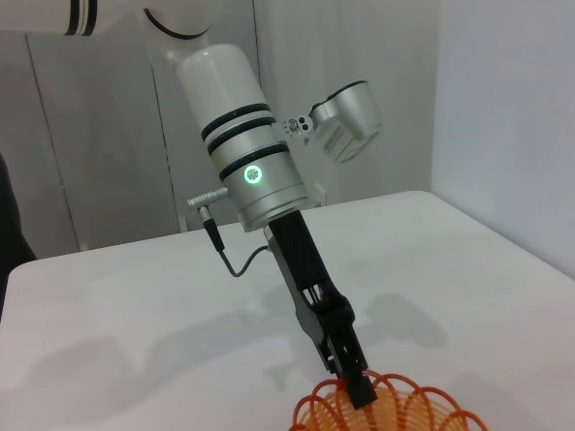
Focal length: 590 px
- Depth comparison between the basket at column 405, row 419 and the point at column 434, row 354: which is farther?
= point at column 434, row 354
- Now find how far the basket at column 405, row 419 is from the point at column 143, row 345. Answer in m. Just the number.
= 0.276
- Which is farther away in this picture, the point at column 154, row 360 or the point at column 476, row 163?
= point at column 476, row 163
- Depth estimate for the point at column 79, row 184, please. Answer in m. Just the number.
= 2.038
